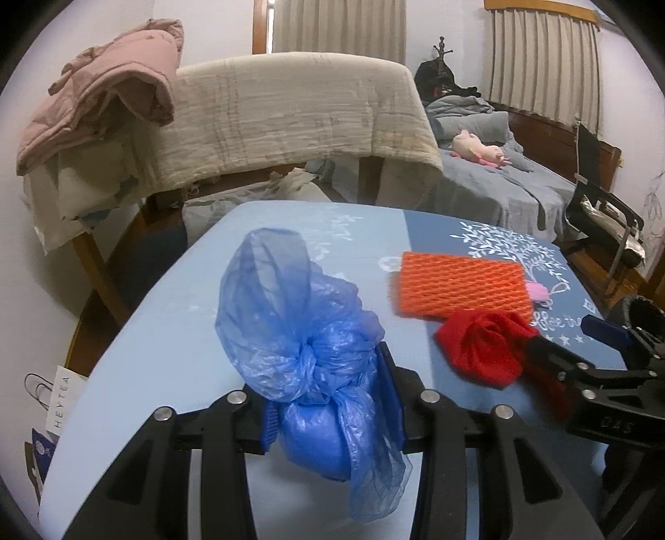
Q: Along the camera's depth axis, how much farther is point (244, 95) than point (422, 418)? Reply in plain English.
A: The depth offset of point (244, 95) relative to point (422, 418) is 32.6 centimetres.
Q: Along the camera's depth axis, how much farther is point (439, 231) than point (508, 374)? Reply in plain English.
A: The depth offset of point (439, 231) relative to point (508, 374) is 17.9 centimetres.
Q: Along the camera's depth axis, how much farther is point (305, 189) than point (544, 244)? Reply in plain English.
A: The depth offset of point (305, 189) relative to point (544, 244) is 151.1 centimetres.
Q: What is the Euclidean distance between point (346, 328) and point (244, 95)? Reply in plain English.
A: The distance separating point (346, 328) and point (244, 95) is roughly 53.2 centimetres.
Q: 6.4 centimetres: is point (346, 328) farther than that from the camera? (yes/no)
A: yes
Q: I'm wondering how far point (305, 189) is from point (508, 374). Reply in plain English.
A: distance from point (508, 374) to point (305, 189) is roughly 189.2 centimetres
